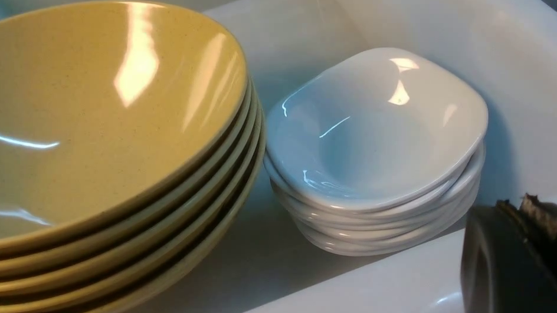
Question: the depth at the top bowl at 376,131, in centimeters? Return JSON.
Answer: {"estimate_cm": 34.7}

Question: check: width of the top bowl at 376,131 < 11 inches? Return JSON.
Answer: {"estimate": true}

